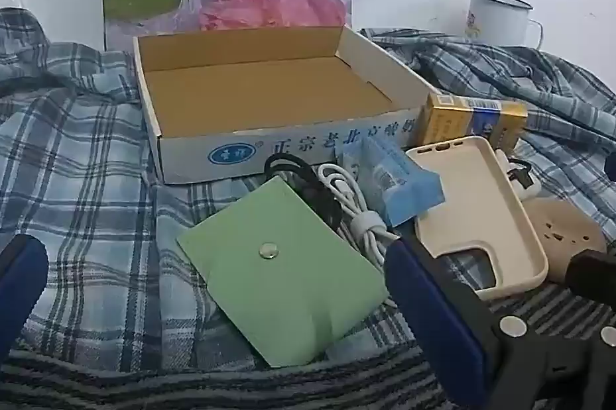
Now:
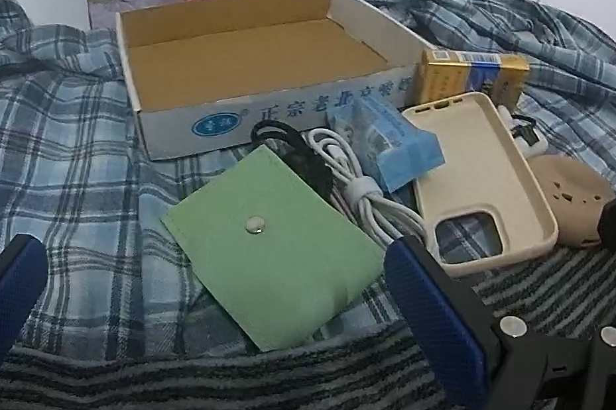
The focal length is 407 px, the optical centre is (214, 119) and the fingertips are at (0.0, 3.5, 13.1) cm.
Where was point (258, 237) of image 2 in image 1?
[270, 262]
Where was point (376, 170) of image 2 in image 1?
[382, 206]
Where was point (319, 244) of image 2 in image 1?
[327, 272]
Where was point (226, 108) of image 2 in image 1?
[242, 139]
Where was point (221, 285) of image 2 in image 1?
[234, 306]
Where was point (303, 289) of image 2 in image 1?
[311, 312]
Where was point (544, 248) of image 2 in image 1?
[534, 282]
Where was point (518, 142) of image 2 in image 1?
[514, 185]
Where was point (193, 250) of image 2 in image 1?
[207, 272]
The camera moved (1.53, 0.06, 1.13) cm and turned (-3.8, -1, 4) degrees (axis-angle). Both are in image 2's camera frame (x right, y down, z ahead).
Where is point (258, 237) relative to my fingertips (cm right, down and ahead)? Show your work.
In image 1: (270, 262)
Lens distortion: too large to triangulate
Depth: about 18.4 cm
Right of the camera: about 2.0 cm
Down from the camera: about 5.5 cm
From the fingertips = (right, down, depth) - fingertips = (2.0, 5.5, 18.4) - (0.0, 3.5, 13.1) = (2.0, 2.0, 5.3) cm
Between the fingers? no
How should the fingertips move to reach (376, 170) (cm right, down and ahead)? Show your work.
In image 1: (382, 206)
Lens distortion: too large to triangulate
Depth: about 21.1 cm
Right of the camera: about 8.9 cm
Down from the camera: about 2.8 cm
From the fingertips = (right, down, depth) - fingertips = (8.9, 2.8, 21.1) - (0.0, 3.5, 13.1) = (8.9, -0.7, 8.0) cm
Between the fingers? no
